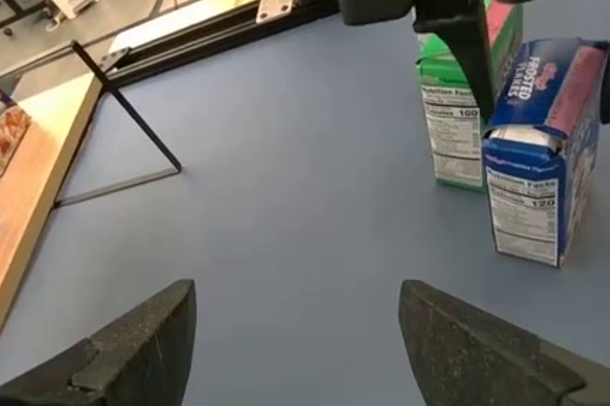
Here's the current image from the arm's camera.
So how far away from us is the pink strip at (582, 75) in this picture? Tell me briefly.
21.8 centimeters.
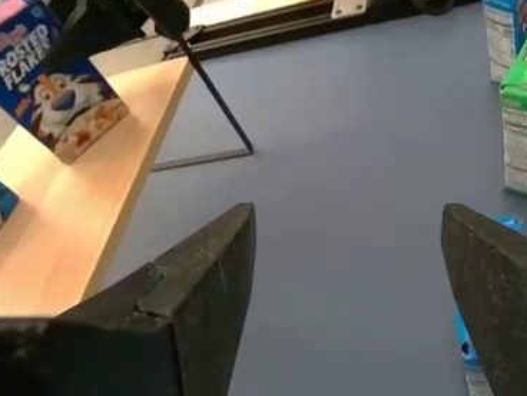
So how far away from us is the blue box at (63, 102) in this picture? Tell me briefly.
37.3 centimeters.
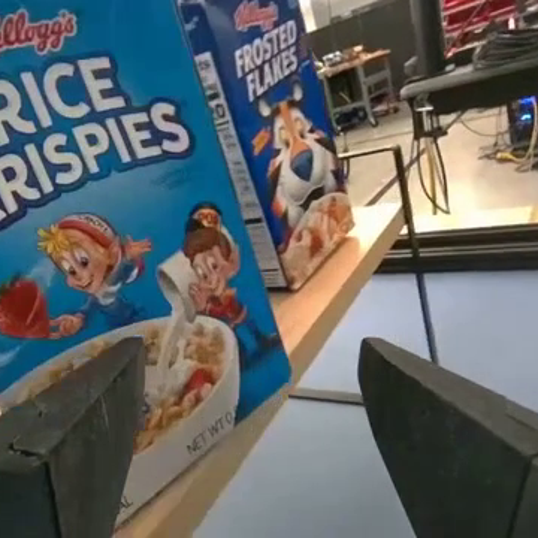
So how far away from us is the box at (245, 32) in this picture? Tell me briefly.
18.5 centimeters.
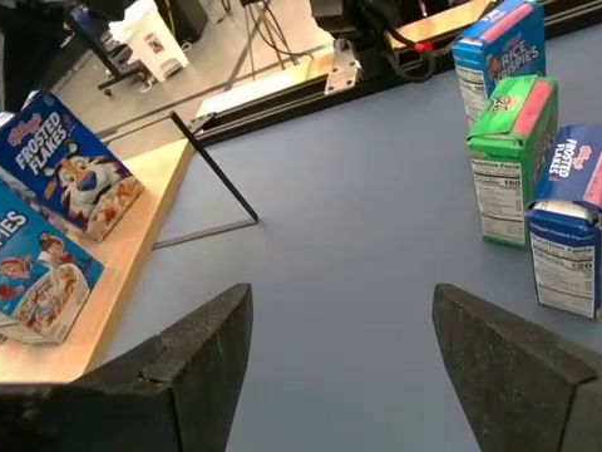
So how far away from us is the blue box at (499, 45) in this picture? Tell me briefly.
35.8 centimeters.
